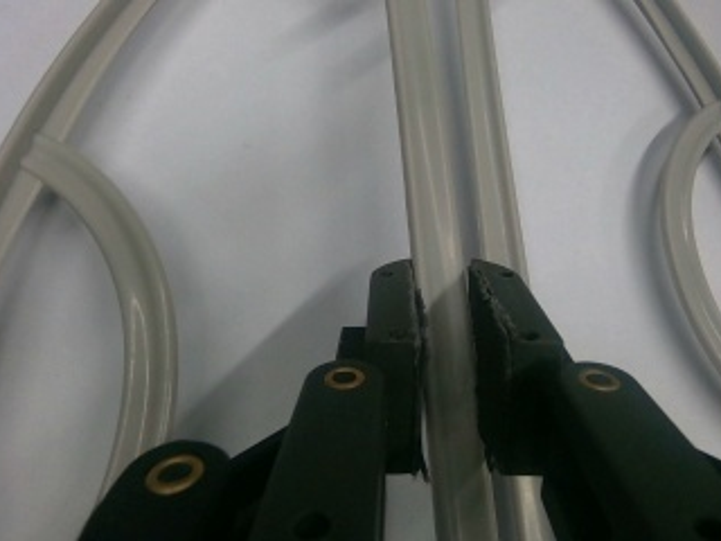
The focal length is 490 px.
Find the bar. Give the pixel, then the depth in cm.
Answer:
[433,170], 11.6 cm

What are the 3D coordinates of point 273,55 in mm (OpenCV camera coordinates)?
(-27, -69, 159)

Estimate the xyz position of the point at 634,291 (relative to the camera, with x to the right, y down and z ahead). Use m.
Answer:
(0.080, 0.006, 0.136)

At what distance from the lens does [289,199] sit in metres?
0.138

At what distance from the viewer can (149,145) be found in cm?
14.1

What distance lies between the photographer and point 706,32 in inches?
7.38

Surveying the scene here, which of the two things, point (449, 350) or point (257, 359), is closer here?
point (449, 350)

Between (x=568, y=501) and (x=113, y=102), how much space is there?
15.1cm

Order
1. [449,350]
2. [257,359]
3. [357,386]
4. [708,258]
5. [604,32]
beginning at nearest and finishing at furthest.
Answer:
[357,386], [449,350], [257,359], [708,258], [604,32]

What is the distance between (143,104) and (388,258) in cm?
8.4

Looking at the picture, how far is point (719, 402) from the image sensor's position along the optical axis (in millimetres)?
125

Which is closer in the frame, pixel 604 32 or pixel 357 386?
pixel 357 386

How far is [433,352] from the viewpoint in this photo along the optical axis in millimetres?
94

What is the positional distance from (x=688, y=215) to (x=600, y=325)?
5.1cm

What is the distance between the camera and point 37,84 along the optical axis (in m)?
0.145

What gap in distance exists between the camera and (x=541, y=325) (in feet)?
0.254

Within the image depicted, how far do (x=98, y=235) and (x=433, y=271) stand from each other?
71mm

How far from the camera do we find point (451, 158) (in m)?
0.122
